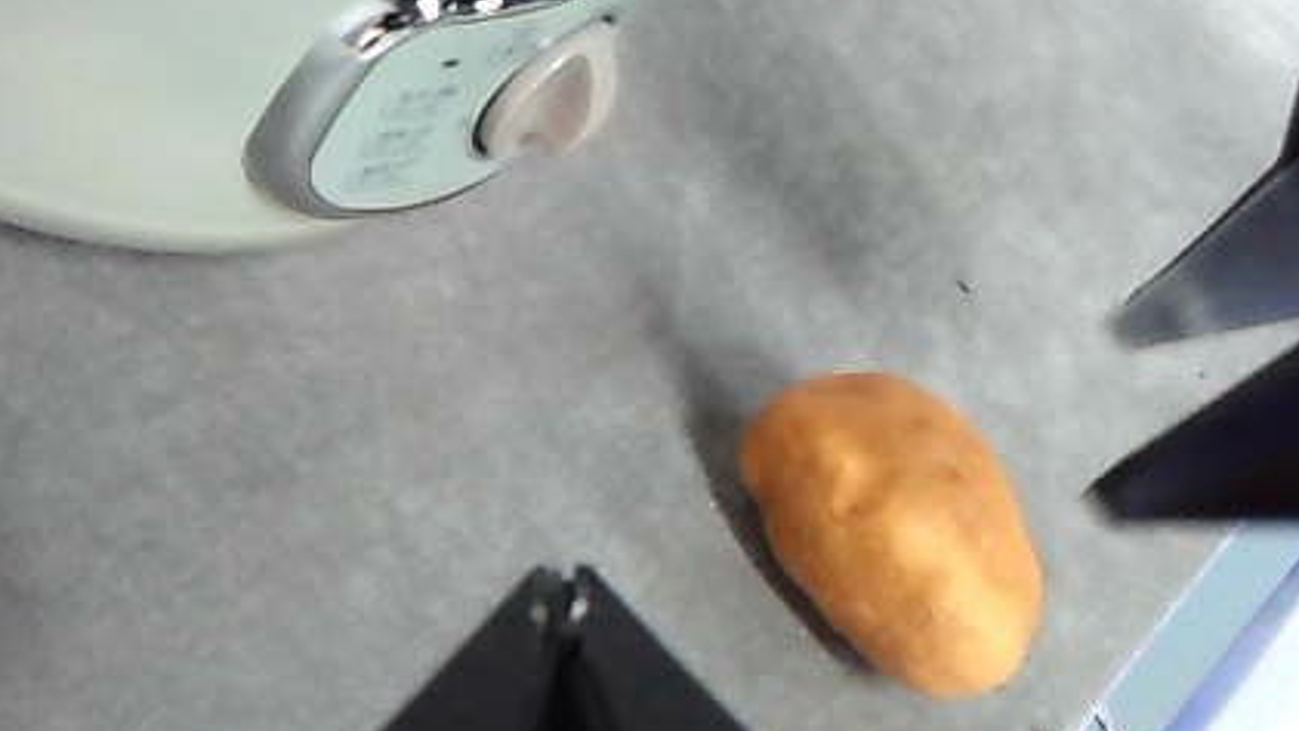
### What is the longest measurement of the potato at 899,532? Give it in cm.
9.5

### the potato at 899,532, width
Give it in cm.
6.5

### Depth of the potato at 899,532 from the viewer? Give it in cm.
36.0

